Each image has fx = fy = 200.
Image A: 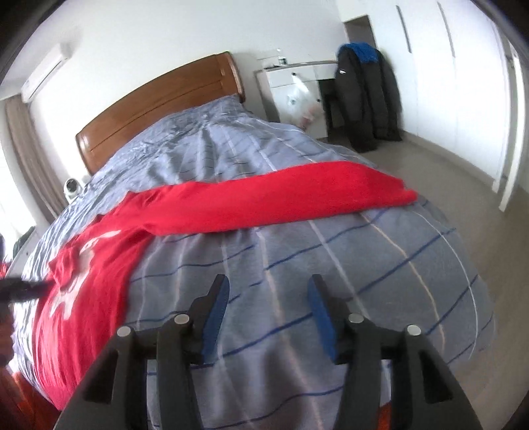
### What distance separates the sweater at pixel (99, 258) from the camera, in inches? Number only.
10.0

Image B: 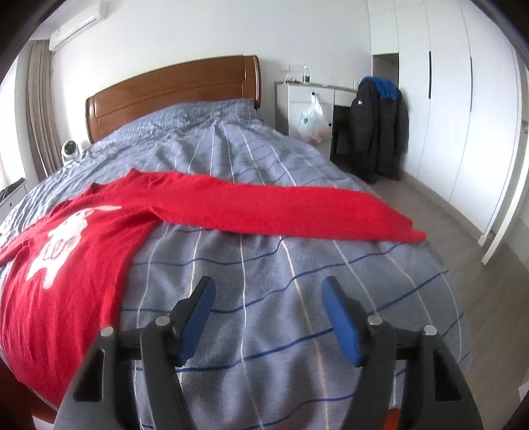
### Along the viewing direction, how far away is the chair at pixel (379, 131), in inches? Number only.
58.1

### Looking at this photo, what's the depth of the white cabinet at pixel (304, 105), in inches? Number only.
57.9

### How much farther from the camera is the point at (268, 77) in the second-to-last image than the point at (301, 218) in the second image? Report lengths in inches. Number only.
43.1

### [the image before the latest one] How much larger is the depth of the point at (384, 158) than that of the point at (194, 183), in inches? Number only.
40.5

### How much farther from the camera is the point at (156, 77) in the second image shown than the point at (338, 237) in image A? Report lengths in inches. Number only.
45.0

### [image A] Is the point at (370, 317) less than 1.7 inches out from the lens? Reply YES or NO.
NO

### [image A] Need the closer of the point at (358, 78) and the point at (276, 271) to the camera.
point at (276, 271)

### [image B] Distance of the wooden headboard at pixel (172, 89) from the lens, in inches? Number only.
55.4

